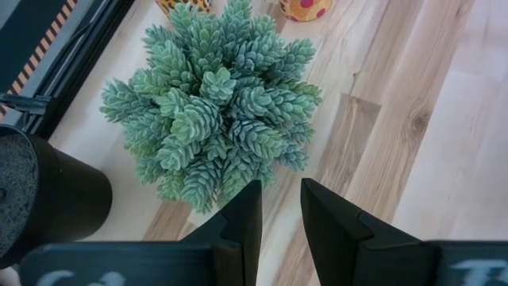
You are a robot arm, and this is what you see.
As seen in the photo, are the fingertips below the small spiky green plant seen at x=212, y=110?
Yes.
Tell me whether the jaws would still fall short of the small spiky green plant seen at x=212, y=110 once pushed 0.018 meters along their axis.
yes
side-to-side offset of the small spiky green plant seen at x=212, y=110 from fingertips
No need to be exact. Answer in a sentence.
Lining my fingers up with the small spiky green plant seen at x=212, y=110 takes a sideways move of 0.03 meters to the left.
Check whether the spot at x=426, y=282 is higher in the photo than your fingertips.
No.
